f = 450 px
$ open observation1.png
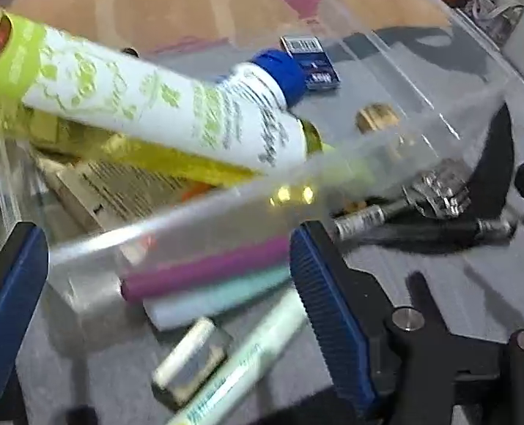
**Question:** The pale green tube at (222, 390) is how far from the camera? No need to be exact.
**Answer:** around 18cm

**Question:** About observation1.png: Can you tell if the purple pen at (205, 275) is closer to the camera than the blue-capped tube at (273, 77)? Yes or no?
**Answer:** yes

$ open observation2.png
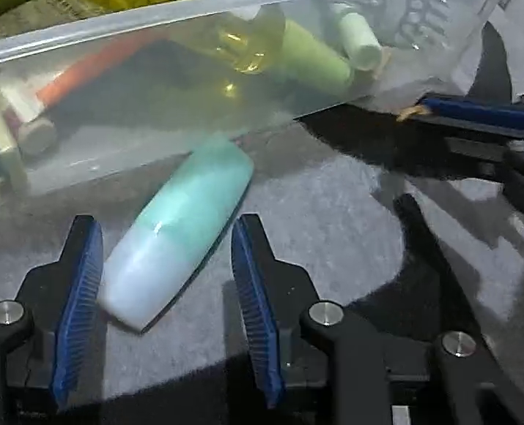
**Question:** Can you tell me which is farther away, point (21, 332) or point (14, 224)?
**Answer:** point (14, 224)

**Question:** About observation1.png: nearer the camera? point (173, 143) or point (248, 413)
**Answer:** point (173, 143)

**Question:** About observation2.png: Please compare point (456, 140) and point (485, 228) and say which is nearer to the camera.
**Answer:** point (456, 140)

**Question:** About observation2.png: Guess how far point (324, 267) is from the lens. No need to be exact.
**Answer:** around 16cm

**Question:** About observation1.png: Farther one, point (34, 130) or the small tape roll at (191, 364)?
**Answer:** the small tape roll at (191, 364)

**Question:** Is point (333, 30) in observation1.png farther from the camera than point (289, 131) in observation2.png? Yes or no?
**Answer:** yes

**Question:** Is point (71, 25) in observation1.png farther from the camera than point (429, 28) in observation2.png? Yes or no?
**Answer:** yes

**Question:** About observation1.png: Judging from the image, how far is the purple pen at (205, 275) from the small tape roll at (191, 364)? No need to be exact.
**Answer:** around 4cm

